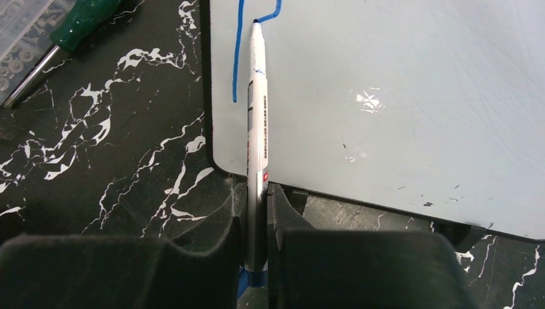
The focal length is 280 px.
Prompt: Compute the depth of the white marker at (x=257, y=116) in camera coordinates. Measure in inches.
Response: Approx. 5.3 in.

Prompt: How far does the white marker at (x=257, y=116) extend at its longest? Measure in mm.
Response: Approx. 124 mm.

